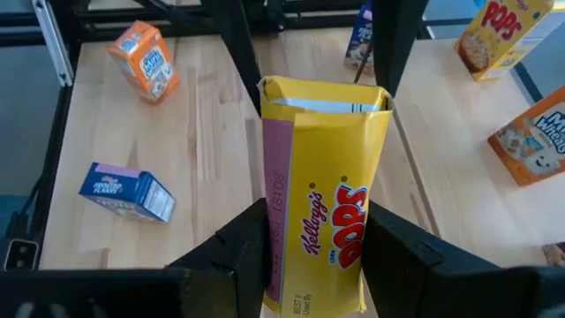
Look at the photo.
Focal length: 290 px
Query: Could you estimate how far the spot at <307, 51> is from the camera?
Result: 0.62 m.
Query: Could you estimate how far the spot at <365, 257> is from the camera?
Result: 0.09 m.
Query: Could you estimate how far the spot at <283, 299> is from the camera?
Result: 0.09 m.
